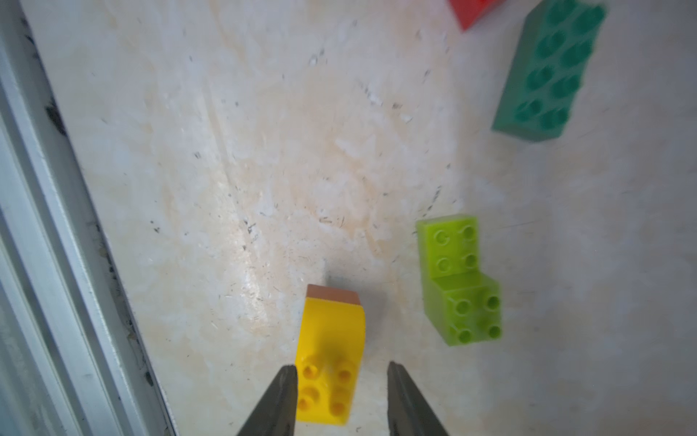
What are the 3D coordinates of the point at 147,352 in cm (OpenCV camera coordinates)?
(-14.6, 8.4, 18.1)

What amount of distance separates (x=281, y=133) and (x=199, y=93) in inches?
2.14

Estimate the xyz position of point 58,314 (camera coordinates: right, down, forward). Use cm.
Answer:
(-20.0, 5.4, 17.1)

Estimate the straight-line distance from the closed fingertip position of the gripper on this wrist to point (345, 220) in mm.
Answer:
88

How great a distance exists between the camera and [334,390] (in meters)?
0.109

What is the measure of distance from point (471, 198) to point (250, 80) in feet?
0.508

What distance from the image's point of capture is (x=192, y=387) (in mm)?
182

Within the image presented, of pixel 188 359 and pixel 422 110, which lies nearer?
pixel 422 110

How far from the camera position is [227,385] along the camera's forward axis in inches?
7.15

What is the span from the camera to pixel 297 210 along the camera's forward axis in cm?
16.1

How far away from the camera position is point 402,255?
16.5 centimetres

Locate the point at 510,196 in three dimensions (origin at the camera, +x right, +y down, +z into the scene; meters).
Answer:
(0.108, -0.022, 0.159)

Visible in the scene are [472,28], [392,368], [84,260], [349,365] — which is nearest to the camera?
[392,368]

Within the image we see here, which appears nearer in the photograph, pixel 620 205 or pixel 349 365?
pixel 349 365

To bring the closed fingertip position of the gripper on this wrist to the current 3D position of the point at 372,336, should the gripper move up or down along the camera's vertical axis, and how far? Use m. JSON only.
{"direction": "down", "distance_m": 0.019}

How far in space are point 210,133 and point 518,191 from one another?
20.1cm

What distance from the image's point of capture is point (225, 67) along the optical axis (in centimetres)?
14.8

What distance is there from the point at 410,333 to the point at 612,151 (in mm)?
170

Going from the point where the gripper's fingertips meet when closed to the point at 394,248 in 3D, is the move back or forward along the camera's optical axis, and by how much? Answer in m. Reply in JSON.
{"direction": "forward", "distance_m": 0.069}

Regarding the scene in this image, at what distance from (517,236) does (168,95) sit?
0.781ft

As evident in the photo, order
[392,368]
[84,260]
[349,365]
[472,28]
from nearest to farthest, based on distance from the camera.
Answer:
[392,368], [349,365], [472,28], [84,260]

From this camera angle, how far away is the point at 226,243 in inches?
6.48

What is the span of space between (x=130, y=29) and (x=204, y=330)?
0.596 feet

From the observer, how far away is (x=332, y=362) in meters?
0.111

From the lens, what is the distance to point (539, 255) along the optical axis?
6.50 inches

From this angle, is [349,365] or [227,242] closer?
[349,365]

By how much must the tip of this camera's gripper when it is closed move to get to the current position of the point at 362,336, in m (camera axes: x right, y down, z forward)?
(0.008, -0.005, 0.019)
